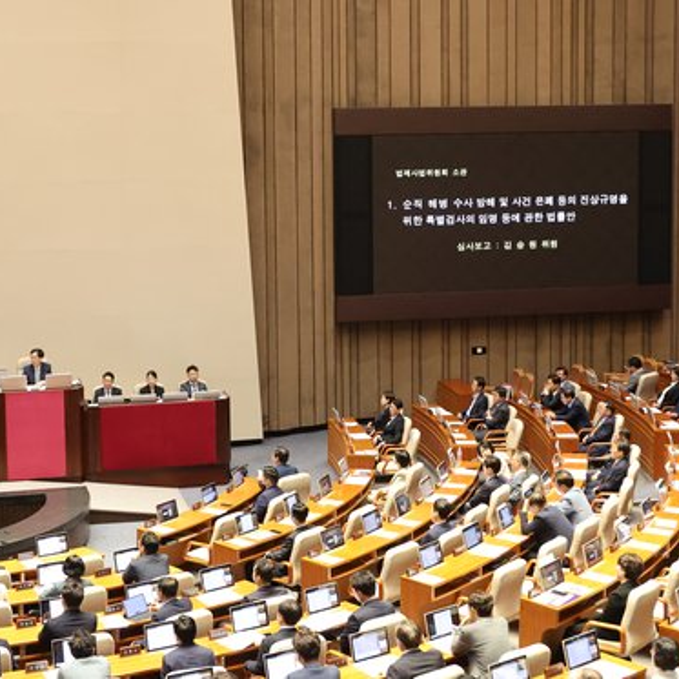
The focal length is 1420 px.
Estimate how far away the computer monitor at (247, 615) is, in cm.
899.2
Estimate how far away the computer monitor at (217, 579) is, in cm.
1003.9
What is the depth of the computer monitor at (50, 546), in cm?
1136.7
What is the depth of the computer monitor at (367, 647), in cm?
825.0
